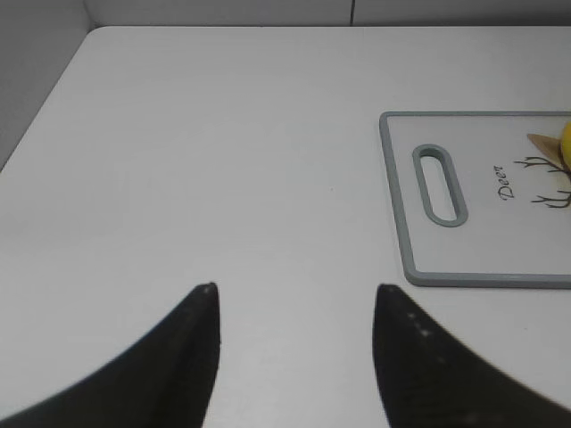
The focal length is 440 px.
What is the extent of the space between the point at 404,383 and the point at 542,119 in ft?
1.670

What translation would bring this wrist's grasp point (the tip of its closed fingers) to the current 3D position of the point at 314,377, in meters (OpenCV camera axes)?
(0.018, 0.101, 0.210)

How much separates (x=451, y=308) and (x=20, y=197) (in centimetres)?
42.9

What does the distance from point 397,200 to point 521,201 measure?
0.389 feet

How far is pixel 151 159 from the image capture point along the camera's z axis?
485mm

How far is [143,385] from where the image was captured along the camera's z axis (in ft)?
0.236

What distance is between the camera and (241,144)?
0.498 m

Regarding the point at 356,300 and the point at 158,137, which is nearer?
the point at 356,300

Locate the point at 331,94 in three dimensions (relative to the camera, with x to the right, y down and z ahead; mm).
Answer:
(55, -135, 555)

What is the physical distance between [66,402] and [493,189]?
17.54 inches

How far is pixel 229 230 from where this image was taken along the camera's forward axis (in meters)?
0.420

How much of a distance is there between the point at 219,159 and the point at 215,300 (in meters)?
0.384

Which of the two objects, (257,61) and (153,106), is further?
(257,61)

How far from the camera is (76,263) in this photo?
1.312 ft

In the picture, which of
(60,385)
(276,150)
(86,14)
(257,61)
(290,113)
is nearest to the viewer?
(60,385)

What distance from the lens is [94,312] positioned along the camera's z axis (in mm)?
368

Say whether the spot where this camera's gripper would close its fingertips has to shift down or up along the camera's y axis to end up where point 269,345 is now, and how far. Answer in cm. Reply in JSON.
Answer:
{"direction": "down", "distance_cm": 8.2}

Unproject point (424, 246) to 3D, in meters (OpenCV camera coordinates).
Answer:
(0.123, 0.042, 0.398)

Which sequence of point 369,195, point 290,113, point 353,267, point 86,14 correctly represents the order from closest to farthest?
point 353,267, point 369,195, point 290,113, point 86,14

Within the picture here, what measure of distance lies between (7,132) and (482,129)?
530 mm

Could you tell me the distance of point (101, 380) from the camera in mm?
74

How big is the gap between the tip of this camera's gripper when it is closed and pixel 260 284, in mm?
266

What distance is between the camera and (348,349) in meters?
0.343

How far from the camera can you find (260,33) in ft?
2.143

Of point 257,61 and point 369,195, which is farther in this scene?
point 257,61

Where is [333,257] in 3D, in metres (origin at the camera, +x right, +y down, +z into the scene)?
(0.041, 0.052, 0.398)

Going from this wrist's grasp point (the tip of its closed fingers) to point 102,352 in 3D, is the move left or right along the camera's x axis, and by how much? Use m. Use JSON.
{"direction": "left", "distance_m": 0.148}
